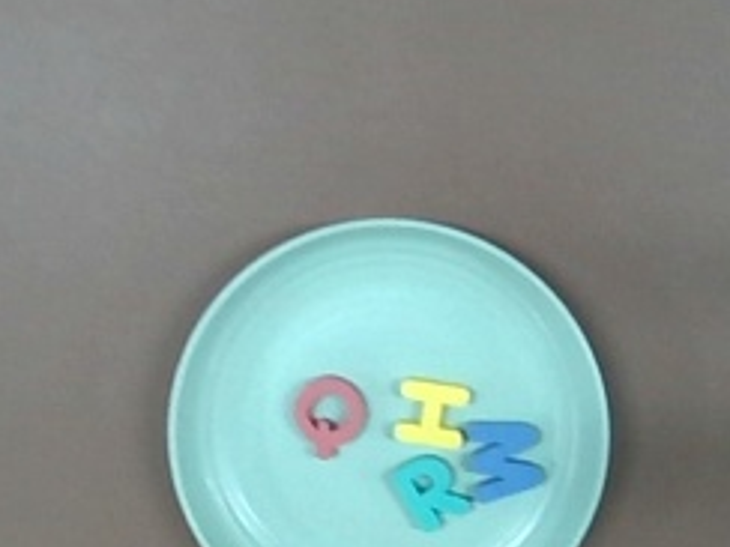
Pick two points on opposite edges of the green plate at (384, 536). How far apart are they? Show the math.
Real size: about 20.0 cm
Edges: (169, 433), (608, 433)
Apparent size = 608 - 169 = 439 px
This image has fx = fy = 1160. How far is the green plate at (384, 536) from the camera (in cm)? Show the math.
Distance from the camera = focal length * real size / apparent size = 1160 * 20.0 / 439 = 52.8 cm
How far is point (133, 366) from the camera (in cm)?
55.4
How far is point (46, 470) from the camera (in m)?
0.563
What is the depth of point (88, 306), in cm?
55.0
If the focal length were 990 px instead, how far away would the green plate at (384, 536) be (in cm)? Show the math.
Distance from the camera = focal length * real size / apparent size = 990 * 20.0 / 439 = 45.1 cm
